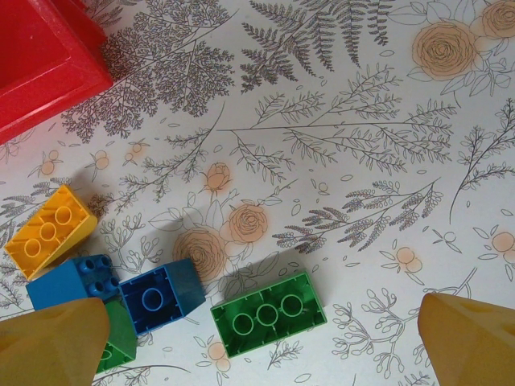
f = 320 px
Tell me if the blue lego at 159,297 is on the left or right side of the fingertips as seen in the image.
left
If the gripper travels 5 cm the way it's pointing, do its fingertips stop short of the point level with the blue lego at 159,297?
yes
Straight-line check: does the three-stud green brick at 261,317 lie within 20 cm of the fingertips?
yes
